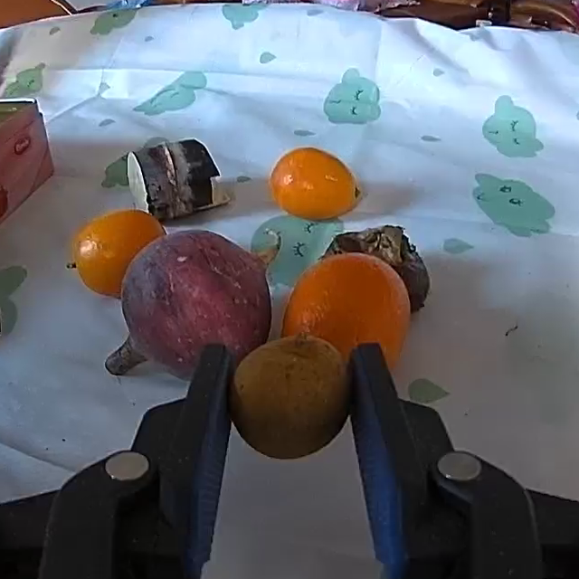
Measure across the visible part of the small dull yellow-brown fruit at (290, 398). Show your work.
True size ≈ 2.5 cm
Opposite edges: (290, 337), (290, 460)
Apparent size = 460 − 337 = 123 px
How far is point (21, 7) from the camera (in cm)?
130.1
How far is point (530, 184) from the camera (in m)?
0.303
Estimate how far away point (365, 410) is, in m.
0.099
